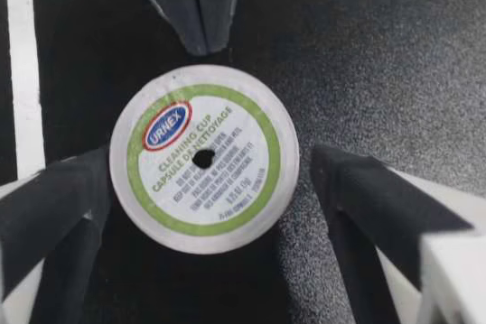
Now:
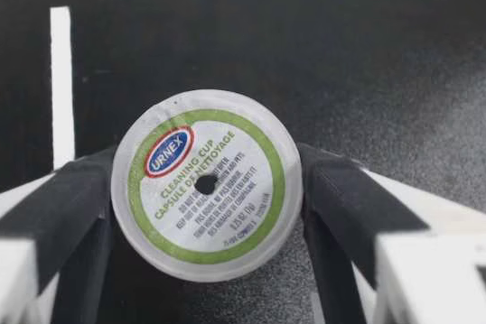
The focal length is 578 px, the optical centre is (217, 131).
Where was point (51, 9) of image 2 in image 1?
out of view
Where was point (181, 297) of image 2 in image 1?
[182, 280]
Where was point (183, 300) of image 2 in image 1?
[186, 283]
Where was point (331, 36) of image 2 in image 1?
out of view
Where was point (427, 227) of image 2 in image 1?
on the gripper
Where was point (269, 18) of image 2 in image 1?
out of view
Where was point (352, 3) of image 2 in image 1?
out of view
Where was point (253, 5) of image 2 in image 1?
out of view
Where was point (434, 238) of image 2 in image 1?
on the gripper
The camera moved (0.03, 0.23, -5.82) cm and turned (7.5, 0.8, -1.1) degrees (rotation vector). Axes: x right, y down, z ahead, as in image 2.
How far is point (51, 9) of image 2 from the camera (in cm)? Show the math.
Match in image 1: out of view, so can't triangulate
Depth by eye ≈ 25.9 cm
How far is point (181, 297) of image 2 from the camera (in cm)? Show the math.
Match in image 1: (182, 280)
Lens distortion: small
Corrected for the turn = (182, 280) rotated by (-7.5, -0.8, 1.1) degrees = (168, 363)
Shift in y = 363 - 297 = 66 px
Pixels from centre = 363 - 131 = 232 px
Depth = (focal length × move down - pixels from centre × move ahead) / shift = (578 × 0.23 - 232 × (-5.82)) / 66 = (132.94 - (-1350.24)) / 66 = 1483.18 / 66 = 22.5 cm
